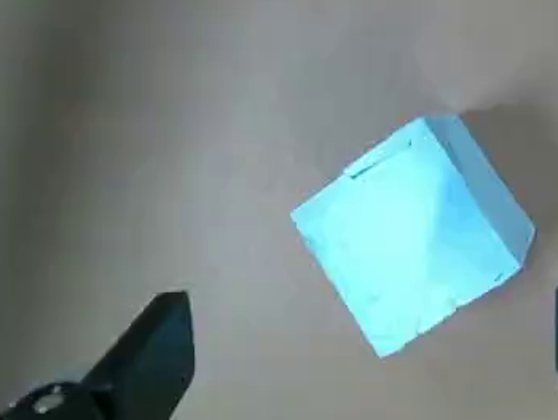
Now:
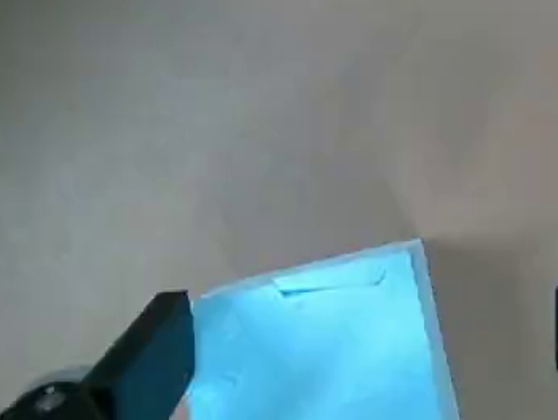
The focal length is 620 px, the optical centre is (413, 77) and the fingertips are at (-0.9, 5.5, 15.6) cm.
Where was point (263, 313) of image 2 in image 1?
[345, 194]
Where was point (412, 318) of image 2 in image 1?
[444, 169]
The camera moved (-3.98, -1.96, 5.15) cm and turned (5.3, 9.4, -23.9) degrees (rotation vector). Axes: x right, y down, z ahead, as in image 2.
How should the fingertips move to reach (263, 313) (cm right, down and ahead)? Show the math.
In image 1: (345, 194)
Lens distortion: small
Without the rotation = (345, 194) rotated by (-5.3, -9.4, 23.9) degrees = (183, 197)
Parallax in y = 197 - 313 = -116 px
Pixels from centre = 197 - 77 = 120 px
Depth = (focal length × move down - pixels from centre × move ahead) / parallax = (620 × (-1.96) - 120 × 5.15) / (-116) = (-1215.2 - 618) / (-116) = -1833.2 / (-116) = 15.8 cm
Right of the camera = (x - centre x) × depth / focal length = (263 - 413) × 15.8 / 620 = -3.8 cm
Down from the camera = (y - centre y) × depth / focal length = (313 - 77) × 15.8 / 620 = 6.0 cm
From the fingertips = (right, down, depth) - fingertips = (-3.8, 6.0, 15.8) - (-0.9, 5.5, 15.6) = (-2.9, 0.5, 0.2) cm
Between the fingers? maybe
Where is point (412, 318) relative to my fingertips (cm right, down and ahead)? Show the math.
In image 1: (444, 169)
Lens distortion: small
Without the rotation = (444, 169) rotated by (-5.3, -9.4, 23.9) degrees = (291, 212)
Parallax in x = 291 - 412 = -121 px
Pixels from centre = 291 - 413 = -122 px
Depth = (focal length × move right - pixels from centre × move ahead) / parallax = (620 × (-3.98) - (-122) × 5.15) / (-121) = (-2467.6 - (-628.3)) / (-121) = -1839.3 / (-121) = 15.2 cm
Right of the camera = (x - centre x) × depth / focal length = (412 - 413) × 15.2 / 620 = 0.0 cm
Down from the camera = (y - centre y) × depth / focal length = (318 - 77) × 15.2 / 620 = 5.9 cm
From the fingertips = (right, down, depth) - fingertips = (0.0, 5.9, 15.2) - (-0.9, 5.5, 15.6) = (0.9, 0.4, -0.4) cm
Between the fingers? yes
